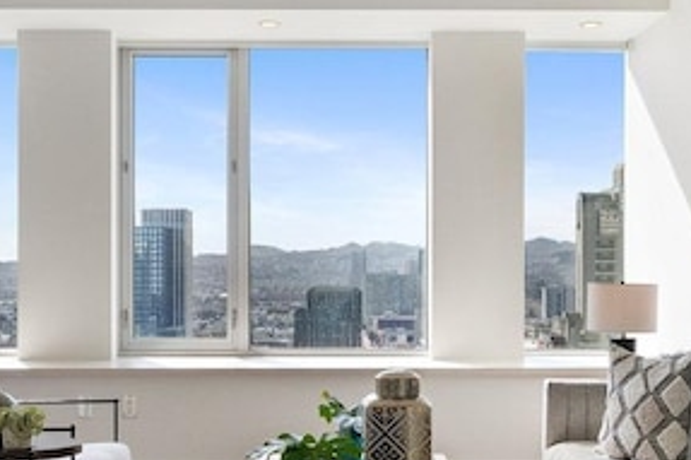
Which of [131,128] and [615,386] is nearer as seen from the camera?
[615,386]

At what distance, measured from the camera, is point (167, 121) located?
651cm

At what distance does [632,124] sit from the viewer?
6395 mm

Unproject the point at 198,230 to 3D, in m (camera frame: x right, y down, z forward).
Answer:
(-0.88, 0.00, 6.48)

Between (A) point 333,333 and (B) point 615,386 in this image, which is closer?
(B) point 615,386

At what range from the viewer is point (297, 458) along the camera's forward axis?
11.5 ft

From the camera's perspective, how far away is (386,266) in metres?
6.51

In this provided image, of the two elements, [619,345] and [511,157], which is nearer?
[619,345]

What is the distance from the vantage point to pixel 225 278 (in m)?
6.47

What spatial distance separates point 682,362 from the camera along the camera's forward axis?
437 cm

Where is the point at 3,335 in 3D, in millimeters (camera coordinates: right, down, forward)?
(-2060, 639, 6449)

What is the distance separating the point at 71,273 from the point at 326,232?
1517 mm

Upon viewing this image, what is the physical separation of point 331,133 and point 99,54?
142 cm

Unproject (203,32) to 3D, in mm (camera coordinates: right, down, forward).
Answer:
(-813, -1126, 6193)

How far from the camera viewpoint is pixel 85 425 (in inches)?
233

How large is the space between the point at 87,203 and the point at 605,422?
3167 mm

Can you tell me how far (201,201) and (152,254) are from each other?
430mm

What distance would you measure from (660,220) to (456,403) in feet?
4.87

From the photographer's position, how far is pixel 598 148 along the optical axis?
6533 millimetres

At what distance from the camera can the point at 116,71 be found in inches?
250

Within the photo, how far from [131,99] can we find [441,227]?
79.7 inches
